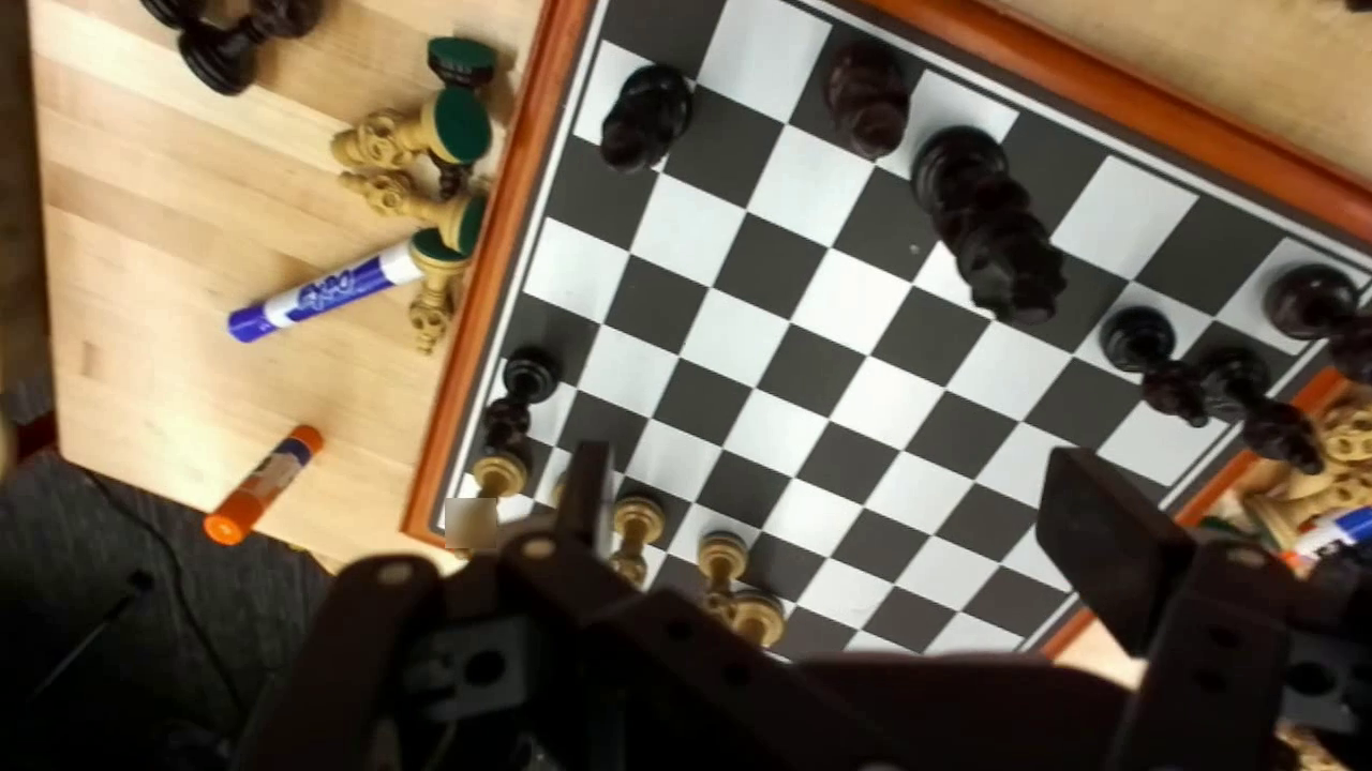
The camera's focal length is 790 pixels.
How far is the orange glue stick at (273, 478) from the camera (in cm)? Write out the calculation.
True size ~ 8.2 cm
Opposite edges: (213, 540), (319, 433)
Size in the image = sqrt((319 - 213)**2 + (540 - 433)**2) = 151 px
Depth = focal length * true size / size in the image = 790 * 8.2 / 151 = 42.9 cm
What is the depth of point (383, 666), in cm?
8.8
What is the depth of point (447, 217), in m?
0.35
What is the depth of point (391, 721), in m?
0.08
